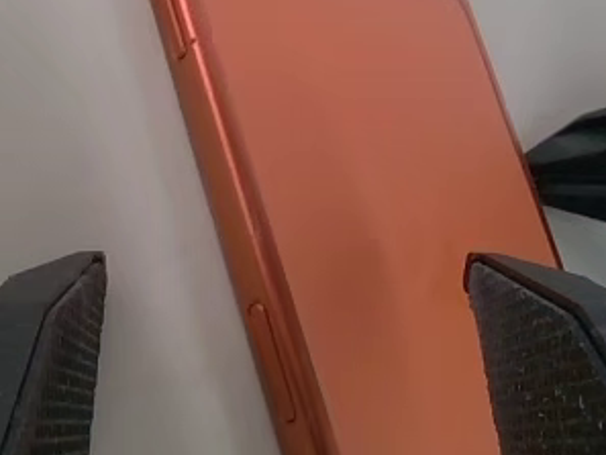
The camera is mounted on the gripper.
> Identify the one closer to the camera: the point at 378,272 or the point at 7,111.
the point at 7,111
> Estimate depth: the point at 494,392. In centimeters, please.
~10.9cm
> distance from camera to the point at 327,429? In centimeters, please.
~11.3cm
